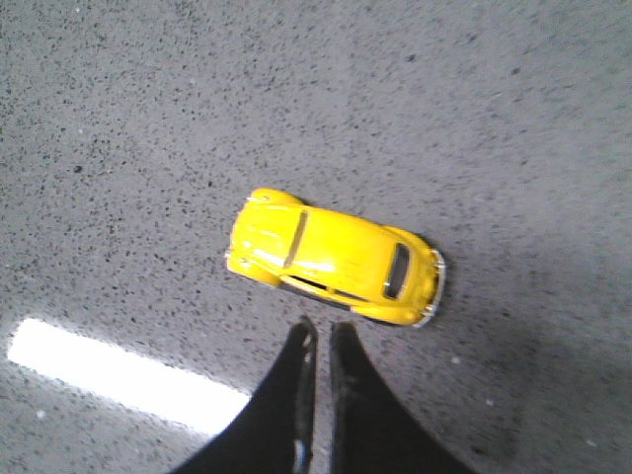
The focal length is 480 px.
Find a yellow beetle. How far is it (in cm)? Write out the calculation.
Location: (373, 269)
Edges: (234, 224), (441, 292)
Apparent size = √((441 - 234)² + (292 - 224)²) = 218 px
Actual size ≈ 10.9 cm
Distance from the camera = focal length × actual size / apparent size = 480 × 10.9 / 218 = 24.0 cm
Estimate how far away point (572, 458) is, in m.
0.23
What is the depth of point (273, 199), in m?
0.25
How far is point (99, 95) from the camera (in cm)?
29.2
